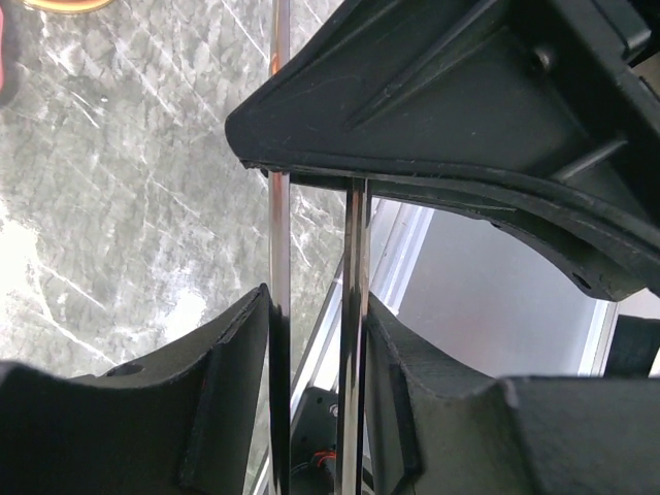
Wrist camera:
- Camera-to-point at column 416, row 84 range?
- roughly 9.5 cm
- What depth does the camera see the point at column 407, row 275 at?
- roughly 47.4 cm
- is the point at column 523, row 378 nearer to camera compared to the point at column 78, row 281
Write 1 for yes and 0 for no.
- 1
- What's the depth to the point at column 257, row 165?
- roughly 11.2 cm
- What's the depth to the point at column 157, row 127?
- roughly 33.5 cm
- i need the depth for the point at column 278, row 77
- roughly 10.5 cm
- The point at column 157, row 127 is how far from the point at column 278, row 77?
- roughly 27.0 cm
